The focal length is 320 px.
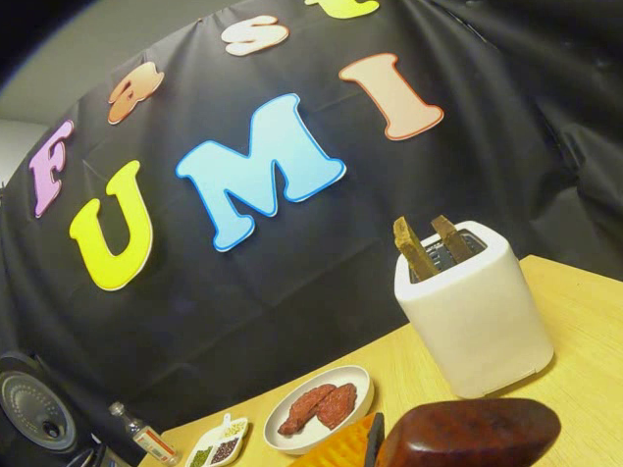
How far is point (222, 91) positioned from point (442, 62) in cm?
58.0

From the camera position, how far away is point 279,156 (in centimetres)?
71.0

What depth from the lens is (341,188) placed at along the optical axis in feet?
2.265

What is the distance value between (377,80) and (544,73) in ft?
1.342

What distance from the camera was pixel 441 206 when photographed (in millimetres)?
670

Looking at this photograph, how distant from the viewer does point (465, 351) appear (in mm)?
244

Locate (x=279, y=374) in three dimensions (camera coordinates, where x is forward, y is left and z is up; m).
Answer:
(0.683, 0.097, -0.373)

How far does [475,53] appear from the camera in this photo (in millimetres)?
627

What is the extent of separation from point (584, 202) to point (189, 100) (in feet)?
3.517

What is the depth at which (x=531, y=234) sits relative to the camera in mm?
636

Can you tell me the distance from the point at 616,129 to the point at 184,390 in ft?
4.117

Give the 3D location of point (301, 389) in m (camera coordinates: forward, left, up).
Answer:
(0.501, 0.034, -0.311)

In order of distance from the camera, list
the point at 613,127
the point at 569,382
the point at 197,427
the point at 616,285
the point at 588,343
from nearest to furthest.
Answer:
1. the point at 569,382
2. the point at 588,343
3. the point at 616,285
4. the point at 613,127
5. the point at 197,427

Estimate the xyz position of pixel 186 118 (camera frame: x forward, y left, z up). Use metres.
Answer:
(0.753, 0.358, 0.357)

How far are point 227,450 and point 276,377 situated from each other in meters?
0.281

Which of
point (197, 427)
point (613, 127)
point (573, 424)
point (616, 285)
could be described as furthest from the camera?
point (197, 427)

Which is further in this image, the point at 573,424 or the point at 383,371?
the point at 383,371

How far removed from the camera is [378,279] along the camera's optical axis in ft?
2.199

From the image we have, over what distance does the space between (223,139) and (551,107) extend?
0.795m

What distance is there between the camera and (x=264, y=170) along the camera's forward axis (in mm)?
712

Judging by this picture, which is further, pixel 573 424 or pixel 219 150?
pixel 219 150

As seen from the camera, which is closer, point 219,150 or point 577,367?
point 577,367

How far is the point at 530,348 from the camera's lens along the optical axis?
0.730ft
